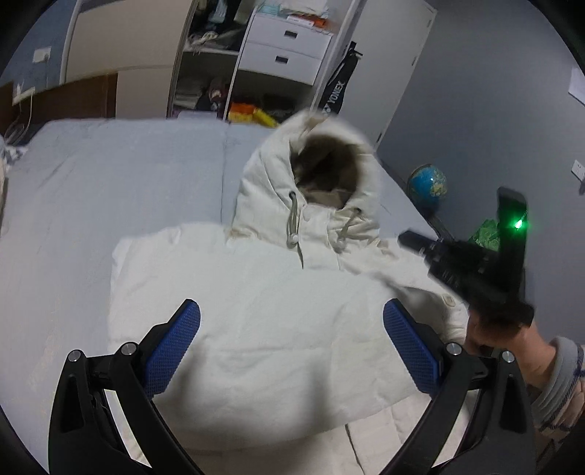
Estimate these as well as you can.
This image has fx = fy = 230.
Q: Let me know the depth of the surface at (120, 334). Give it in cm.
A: About 15.8 centimetres
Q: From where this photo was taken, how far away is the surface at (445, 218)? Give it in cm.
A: About 143.9 centimetres
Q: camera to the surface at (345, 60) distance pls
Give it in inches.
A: About 52.5 inches
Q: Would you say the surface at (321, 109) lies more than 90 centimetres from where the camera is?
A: Yes
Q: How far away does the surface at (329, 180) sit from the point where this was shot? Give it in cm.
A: About 41.1 centimetres
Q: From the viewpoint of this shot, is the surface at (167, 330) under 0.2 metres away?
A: Yes
